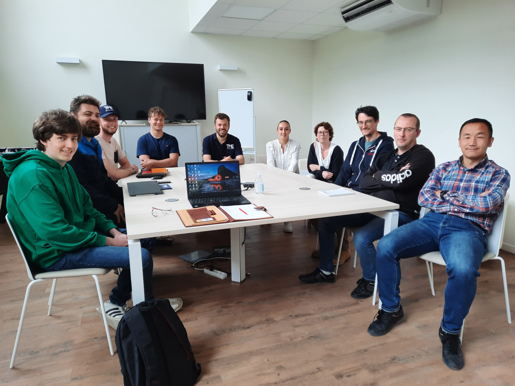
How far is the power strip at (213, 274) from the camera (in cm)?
264.5
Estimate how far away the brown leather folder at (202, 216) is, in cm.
183.2
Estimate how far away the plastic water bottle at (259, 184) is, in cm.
241.2
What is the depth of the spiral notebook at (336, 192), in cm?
238.3
